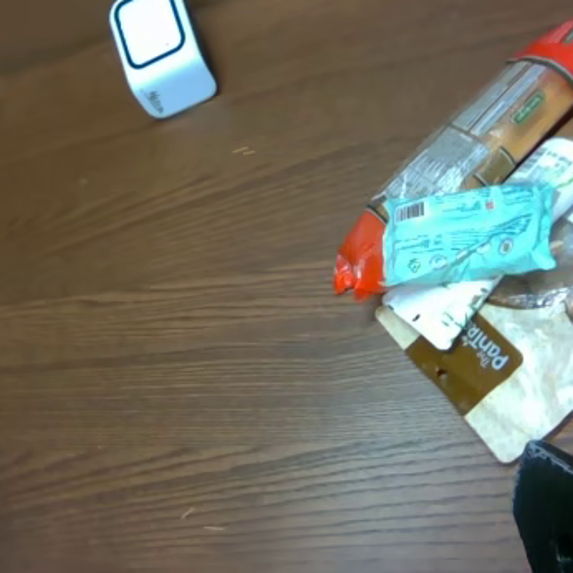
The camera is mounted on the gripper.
- What's the grasp width for the teal packet at pixel (464,235)?
Options: 28 millimetres | 43 millimetres | 67 millimetres
- 67 millimetres
- If you measured the teal packet at pixel (464,235) with a tape, what would you get along its longest side?
Options: 117 millimetres | 39 millimetres | 200 millimetres | 68 millimetres
- 117 millimetres
- What distance separates the teal packet at pixel (464,235) from the camera?
Options: 2651 millimetres | 749 millimetres | 398 millimetres | 1409 millimetres
- 398 millimetres
